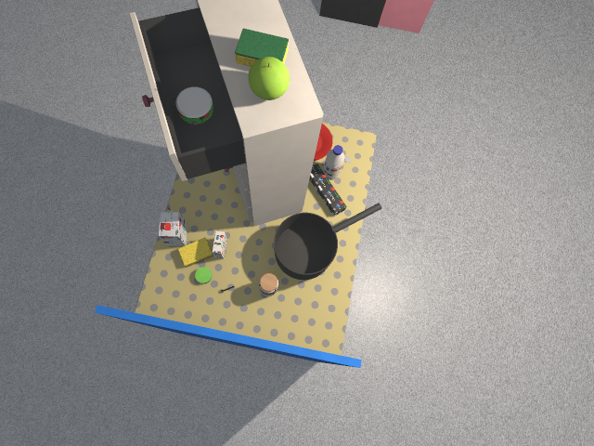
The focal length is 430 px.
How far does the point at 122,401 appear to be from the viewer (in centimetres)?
195.5

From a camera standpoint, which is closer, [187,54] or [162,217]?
[187,54]

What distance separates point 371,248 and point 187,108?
144.0 centimetres

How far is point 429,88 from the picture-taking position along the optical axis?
254.6 centimetres

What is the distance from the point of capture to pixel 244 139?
0.880 meters

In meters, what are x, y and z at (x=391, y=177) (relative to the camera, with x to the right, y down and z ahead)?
(0.516, -0.252, 2.364)

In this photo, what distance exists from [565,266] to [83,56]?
2.894 metres

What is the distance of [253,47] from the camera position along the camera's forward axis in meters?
0.897

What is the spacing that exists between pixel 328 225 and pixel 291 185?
0.230 meters

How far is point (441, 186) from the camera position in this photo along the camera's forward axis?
2.365m

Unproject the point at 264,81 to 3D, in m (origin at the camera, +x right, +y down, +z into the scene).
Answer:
(-0.064, -0.275, 0.838)

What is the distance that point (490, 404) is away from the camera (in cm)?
204.7

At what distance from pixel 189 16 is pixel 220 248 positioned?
2.158 feet

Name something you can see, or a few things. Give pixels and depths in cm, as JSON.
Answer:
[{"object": "bottle", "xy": [333, 163], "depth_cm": 141.0}, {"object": "cap", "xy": [203, 275], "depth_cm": 138.8}, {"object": "sponge", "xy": [195, 252], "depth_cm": 140.1}]

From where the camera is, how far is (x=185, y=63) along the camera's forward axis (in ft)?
3.582

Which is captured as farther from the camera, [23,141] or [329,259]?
[23,141]

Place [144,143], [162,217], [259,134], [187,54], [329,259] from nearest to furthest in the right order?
[259,134] < [187,54] < [162,217] < [329,259] < [144,143]

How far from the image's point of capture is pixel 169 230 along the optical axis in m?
1.312
